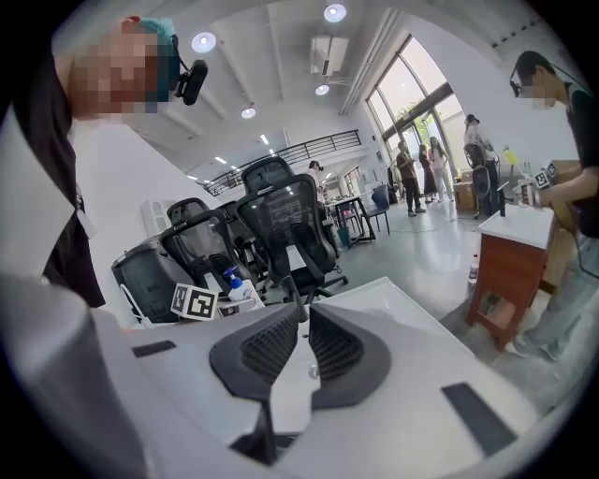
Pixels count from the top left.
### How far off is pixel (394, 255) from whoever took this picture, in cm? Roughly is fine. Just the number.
147

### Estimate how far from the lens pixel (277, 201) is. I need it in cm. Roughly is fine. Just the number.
80

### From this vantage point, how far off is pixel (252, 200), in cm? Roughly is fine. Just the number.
78

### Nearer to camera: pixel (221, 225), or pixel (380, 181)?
pixel (221, 225)

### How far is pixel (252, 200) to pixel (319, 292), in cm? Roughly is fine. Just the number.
87

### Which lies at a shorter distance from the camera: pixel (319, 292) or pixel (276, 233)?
pixel (276, 233)

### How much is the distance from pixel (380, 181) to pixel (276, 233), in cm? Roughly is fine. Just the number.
581

